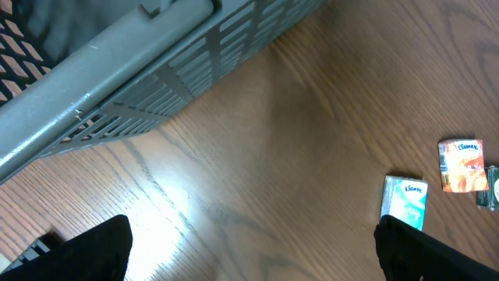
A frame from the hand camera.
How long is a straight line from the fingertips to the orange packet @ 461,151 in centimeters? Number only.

39.7

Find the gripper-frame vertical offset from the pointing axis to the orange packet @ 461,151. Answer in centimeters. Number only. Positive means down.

9.7

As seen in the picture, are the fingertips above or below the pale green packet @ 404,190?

below

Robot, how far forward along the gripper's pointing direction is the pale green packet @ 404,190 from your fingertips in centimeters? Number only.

20.9

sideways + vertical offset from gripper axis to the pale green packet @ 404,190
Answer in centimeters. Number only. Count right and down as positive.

[20.9, 14.0]

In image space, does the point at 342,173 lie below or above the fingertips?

above

